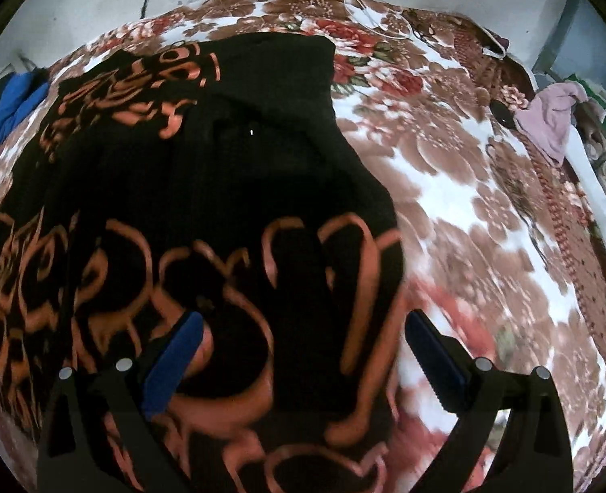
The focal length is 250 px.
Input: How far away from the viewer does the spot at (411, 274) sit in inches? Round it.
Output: 7 inches
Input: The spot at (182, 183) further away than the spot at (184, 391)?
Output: yes
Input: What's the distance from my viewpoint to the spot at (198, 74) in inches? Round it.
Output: 8 inches
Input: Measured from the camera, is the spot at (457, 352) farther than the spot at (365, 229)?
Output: no
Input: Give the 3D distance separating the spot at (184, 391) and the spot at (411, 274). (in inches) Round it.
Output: 7 inches
